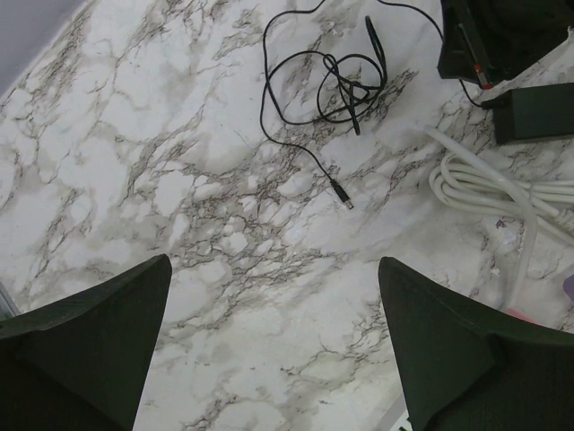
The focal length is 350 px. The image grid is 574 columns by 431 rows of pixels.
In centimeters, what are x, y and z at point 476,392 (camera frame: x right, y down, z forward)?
(3.9, 3.6, 7.3)

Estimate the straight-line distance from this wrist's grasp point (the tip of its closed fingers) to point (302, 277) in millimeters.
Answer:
232

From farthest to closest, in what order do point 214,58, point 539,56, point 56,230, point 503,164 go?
point 56,230 > point 214,58 > point 503,164 > point 539,56

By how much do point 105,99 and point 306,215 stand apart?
0.940 feet

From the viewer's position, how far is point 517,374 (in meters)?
0.06

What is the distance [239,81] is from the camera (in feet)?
1.28

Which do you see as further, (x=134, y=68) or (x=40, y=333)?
(x=134, y=68)

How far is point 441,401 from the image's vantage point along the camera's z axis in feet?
0.29

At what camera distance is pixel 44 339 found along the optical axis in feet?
0.24

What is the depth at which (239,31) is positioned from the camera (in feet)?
1.28

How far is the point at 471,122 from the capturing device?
1.121ft

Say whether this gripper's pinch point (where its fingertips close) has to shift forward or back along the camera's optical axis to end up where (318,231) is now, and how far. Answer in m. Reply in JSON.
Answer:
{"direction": "forward", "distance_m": 0.223}

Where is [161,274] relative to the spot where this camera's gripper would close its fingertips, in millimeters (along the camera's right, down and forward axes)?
(-44, 3, -10)

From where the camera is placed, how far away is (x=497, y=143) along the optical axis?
332 millimetres

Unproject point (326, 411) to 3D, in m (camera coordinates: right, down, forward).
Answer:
(0.039, 0.204, 0.372)

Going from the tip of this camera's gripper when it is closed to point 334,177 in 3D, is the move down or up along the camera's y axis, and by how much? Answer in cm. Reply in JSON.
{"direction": "up", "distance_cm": 6.3}

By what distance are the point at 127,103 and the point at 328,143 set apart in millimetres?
248

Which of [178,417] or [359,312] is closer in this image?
[359,312]

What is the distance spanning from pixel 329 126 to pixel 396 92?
7.5 centimetres

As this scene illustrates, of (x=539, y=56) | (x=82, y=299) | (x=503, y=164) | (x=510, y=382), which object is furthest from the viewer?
(x=503, y=164)

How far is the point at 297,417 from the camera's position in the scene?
0.38 meters

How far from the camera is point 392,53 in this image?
1.170 feet

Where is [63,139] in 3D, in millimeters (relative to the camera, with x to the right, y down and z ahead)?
(-286, -101, 438)

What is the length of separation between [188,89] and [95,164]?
0.15 meters

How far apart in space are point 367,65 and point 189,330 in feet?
1.15

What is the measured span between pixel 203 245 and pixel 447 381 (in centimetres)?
34.2

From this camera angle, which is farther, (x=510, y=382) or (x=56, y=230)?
(x=56, y=230)
